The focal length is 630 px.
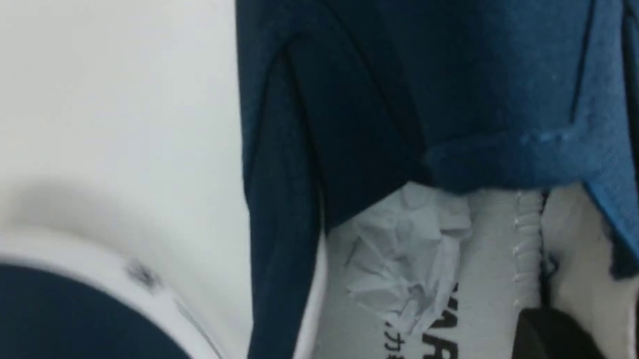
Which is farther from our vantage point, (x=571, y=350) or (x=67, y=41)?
(x=67, y=41)

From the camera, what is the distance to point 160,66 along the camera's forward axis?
1.010 feet

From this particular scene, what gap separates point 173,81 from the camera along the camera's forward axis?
0.306 metres

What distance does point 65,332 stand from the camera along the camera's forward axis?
0.302 meters

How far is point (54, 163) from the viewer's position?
0.317 meters

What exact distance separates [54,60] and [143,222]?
3.69 inches

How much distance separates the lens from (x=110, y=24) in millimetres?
313

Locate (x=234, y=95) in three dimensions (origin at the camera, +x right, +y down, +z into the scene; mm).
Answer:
(-40, -40, 300)

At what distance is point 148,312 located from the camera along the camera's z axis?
0.297 m

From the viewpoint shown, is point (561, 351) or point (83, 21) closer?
point (561, 351)

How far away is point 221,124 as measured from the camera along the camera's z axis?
30.1cm

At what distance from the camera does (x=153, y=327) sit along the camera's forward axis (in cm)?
29.6

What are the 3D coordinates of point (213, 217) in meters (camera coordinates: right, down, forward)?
(-0.051, 0.018, 0.301)

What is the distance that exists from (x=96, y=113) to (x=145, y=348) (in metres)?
0.117

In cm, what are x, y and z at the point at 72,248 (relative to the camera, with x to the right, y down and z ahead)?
(-12.2, 3.4, 31.1)

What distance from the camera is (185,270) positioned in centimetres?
30.3

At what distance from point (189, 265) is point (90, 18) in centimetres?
13.2

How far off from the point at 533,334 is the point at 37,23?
11.73 inches

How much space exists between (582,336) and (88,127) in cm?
27.0

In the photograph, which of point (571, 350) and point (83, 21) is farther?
point (83, 21)

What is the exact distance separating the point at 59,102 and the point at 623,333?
11.54 inches
